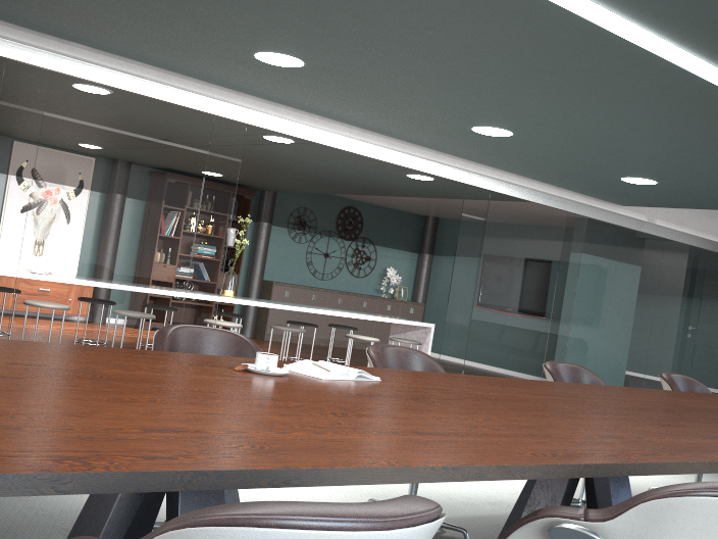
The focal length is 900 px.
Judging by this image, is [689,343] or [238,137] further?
[689,343]

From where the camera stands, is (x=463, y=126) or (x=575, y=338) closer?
(x=463, y=126)

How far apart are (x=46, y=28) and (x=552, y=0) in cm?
274

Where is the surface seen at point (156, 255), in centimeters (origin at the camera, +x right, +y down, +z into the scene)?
(-120, -8, 533)

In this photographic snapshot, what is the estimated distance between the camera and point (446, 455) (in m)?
1.77

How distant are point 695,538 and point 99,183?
4.11 m

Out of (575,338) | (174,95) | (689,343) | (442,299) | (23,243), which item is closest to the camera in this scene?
(23,243)

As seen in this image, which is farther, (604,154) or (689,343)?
(689,343)

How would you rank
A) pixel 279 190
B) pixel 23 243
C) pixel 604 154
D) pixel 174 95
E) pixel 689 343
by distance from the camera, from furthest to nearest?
pixel 279 190, pixel 689 343, pixel 604 154, pixel 174 95, pixel 23 243

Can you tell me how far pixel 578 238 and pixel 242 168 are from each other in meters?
3.88

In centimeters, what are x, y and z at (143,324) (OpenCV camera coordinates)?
(-127, 32, 531)

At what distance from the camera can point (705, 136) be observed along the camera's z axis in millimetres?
4697

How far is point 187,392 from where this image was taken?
205cm

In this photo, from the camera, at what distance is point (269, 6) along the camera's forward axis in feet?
11.7

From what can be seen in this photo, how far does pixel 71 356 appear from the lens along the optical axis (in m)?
2.35

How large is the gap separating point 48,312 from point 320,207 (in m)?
8.61

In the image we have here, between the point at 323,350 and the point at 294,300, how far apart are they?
885 millimetres

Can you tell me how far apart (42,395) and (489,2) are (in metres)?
2.09

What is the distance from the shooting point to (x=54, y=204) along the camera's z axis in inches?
193

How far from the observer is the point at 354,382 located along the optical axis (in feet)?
9.15

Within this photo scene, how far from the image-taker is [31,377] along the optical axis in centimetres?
192

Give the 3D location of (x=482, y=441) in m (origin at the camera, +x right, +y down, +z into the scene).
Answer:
(0.28, 0.38, 2.02)

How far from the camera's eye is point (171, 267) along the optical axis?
17.7 ft
